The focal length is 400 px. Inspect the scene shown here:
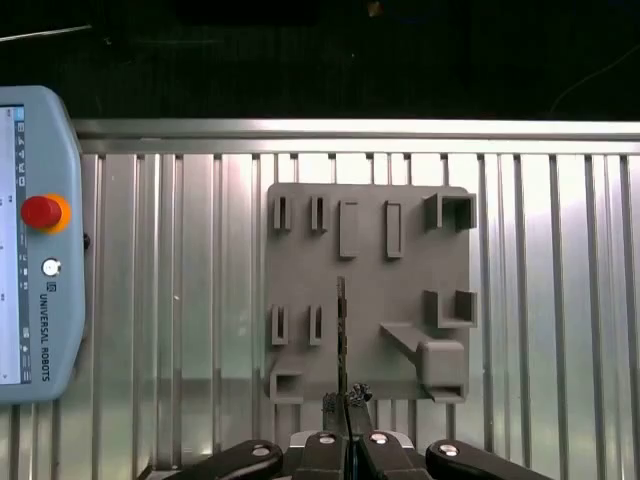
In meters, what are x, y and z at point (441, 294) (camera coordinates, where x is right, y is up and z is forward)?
(0.114, -0.046, 0.369)

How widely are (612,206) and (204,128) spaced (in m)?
0.445

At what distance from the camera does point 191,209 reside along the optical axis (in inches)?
15.99

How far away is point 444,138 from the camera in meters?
0.423

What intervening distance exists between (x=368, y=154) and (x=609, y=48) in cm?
140.9

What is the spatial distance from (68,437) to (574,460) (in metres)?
0.519

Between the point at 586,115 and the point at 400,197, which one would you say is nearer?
the point at 400,197

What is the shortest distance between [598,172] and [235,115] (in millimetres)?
1029

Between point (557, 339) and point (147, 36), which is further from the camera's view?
point (147, 36)

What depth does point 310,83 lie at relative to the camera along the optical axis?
4.074 ft

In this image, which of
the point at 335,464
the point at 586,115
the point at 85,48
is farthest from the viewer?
the point at 586,115

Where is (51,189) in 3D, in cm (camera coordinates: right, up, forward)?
(-24.7, 5.2, 36.3)

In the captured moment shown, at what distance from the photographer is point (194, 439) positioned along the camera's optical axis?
1.300 feet

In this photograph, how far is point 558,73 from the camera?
4.258 feet

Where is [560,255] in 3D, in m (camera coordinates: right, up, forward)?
(0.258, -0.011, 0.420)

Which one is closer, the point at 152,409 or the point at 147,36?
the point at 152,409

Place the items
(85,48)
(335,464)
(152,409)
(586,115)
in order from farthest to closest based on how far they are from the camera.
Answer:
(586,115)
(85,48)
(152,409)
(335,464)

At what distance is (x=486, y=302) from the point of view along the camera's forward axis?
16.30 inches

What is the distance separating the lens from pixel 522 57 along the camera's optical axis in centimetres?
128.9

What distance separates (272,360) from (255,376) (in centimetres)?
2.4

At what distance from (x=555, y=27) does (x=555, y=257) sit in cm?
126.8

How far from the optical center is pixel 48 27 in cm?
118.3

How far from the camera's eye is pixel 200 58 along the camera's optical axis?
4.024 ft
